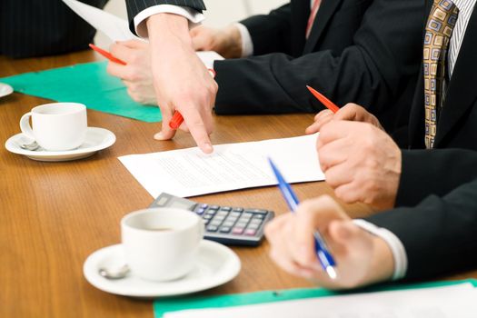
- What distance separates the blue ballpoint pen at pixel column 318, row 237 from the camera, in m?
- 1.040 m
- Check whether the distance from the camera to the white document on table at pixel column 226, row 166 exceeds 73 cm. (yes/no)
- yes
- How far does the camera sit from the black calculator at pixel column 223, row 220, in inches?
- 48.7 in
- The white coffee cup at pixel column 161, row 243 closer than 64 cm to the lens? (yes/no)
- no
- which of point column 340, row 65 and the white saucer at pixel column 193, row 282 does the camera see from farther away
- point column 340, row 65
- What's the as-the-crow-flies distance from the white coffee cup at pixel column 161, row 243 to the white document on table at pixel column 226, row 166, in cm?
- 42.4 cm
